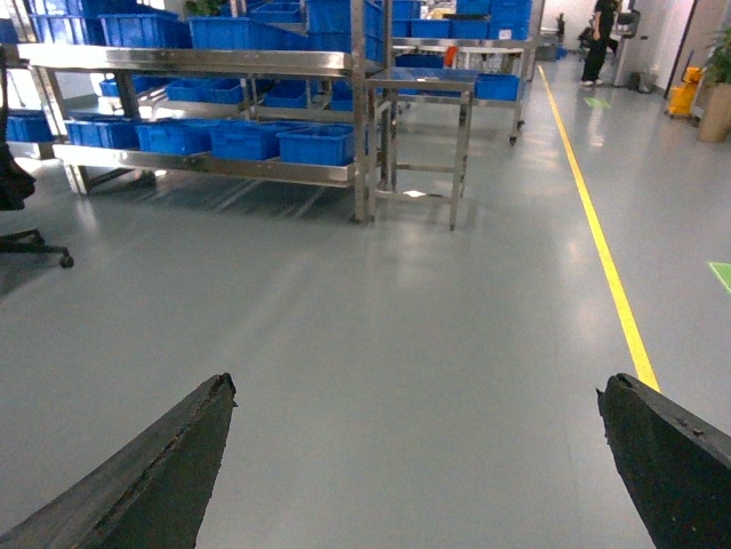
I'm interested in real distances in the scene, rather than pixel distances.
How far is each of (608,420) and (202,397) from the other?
0.083 metres

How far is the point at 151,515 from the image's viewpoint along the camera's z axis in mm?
70

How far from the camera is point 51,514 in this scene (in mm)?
63

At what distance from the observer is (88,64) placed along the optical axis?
7.936ft

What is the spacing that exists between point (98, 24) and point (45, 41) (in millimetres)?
319

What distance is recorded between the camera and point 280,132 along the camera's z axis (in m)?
2.662

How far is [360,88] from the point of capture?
2.255 meters

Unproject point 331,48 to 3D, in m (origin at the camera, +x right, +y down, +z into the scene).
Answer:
(-0.230, -1.321, 2.562)

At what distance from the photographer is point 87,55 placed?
7.908 ft

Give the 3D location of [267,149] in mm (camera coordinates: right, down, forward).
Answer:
(-590, -760, 2579)

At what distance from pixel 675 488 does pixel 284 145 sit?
8.283ft

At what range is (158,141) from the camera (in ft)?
8.500

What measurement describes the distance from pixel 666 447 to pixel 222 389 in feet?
0.273

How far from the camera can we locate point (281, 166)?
2.456 metres

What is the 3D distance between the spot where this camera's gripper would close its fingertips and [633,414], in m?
0.043

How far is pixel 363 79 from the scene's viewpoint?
7.419 ft

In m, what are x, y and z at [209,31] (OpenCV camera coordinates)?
(-0.809, -1.255, 2.264)

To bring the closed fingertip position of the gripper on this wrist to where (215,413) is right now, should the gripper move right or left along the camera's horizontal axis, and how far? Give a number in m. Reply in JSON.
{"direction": "left", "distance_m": 0.039}

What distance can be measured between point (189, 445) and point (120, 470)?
0.037 feet
